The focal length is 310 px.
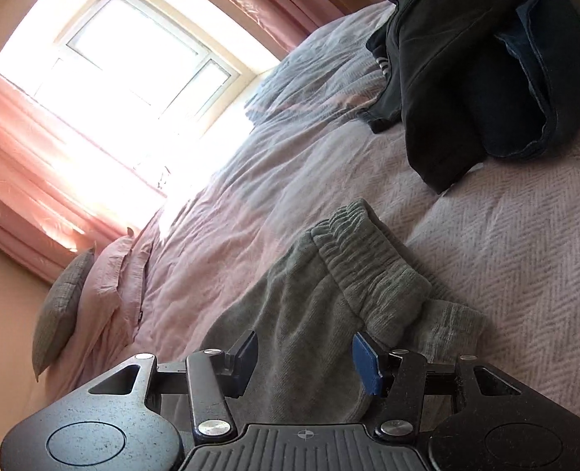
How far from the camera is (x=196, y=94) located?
249.8 centimetres

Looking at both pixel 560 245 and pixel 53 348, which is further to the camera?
pixel 53 348

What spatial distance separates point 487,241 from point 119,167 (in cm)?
196.2

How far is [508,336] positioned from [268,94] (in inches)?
41.97

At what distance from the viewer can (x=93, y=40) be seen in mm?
1876

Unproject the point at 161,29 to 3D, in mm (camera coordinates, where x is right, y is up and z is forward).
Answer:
(-1138, 1829, 2099)

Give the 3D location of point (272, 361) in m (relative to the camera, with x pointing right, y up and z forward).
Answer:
(-0.015, -0.104, 0.241)

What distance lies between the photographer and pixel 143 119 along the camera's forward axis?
7.577 ft

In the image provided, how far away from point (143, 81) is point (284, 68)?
1.833 metres

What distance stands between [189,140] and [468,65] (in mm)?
2699

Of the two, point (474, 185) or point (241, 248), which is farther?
point (241, 248)

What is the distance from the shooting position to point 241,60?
2.389 metres

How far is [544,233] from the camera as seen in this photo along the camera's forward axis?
0.153 m

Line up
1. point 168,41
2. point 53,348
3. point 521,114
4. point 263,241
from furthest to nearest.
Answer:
1. point 168,41
2. point 53,348
3. point 263,241
4. point 521,114

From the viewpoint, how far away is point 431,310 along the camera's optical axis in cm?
16.9

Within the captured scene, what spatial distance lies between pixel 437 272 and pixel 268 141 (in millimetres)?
595

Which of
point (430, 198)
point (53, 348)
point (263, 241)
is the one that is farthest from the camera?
point (53, 348)

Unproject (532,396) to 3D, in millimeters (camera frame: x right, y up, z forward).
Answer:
(60, -39, 51)

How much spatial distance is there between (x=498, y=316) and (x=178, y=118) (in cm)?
283.5

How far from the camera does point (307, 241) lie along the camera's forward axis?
26.2 centimetres

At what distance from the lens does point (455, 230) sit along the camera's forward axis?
219 mm

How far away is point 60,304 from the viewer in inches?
30.12
